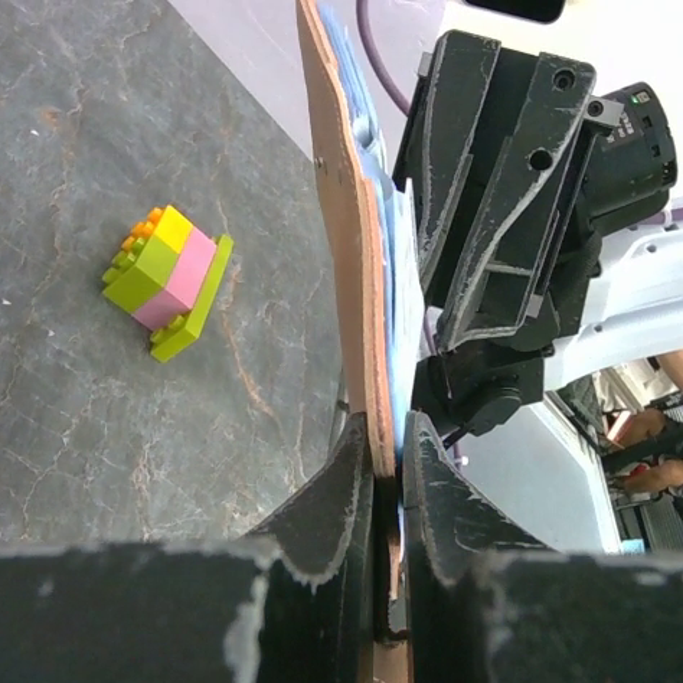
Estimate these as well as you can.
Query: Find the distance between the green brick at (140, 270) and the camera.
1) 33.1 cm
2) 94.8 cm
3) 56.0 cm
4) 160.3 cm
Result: 1
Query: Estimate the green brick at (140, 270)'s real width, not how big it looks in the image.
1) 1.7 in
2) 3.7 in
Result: 1
